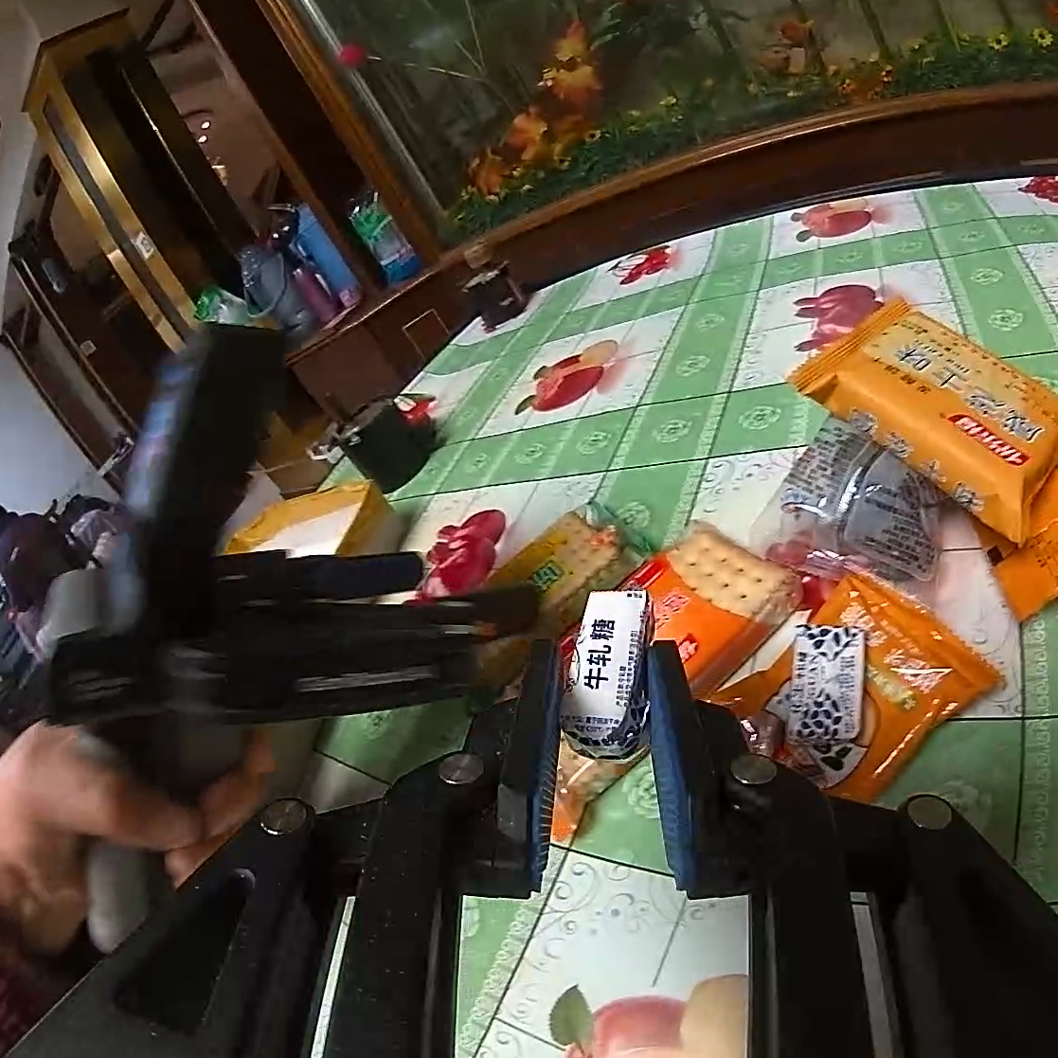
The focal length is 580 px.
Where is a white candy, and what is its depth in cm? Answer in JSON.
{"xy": [606, 680], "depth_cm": 11.1}
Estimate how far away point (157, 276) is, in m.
1.610
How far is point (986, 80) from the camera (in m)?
0.724
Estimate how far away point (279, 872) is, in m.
0.051
